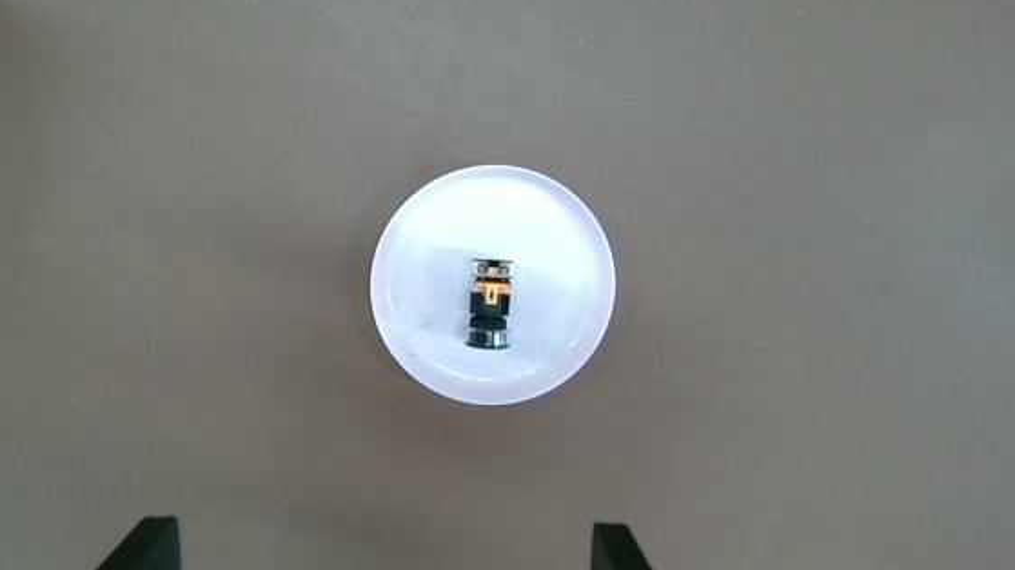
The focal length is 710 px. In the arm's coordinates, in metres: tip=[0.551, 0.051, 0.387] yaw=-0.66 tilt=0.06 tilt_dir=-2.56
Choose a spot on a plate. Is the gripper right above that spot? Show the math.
Plate: at (414, 298)
Spot straight below the gripper: (428, 277)
Offset right in the image ≈ -0.011 m
Offset up in the image ≈ -0.016 m
Image right, in the arm's axes = (cos(yaw), sin(yaw)) = (cos(-0.66), sin(-0.66)) = (0.790, -0.613)
Image up, in the arm's axes = (-sin(yaw), cos(yaw)) = (0.613, 0.790)
Move = offset right × image right + offset up × image up = -0.011 × (0.790, -0.613) + (-0.016) × (0.613, 0.790) = (-0.018, -0.006) m
New position = tip + move = (0.551, 0.051) + (-0.018, -0.006) = (0.533, 0.045) m
Length of the move = √((-0.018)² + (-0.006)²) = 0.019 m
Lined up (within 0.02 m)? 0.019 < 0.02, so yes
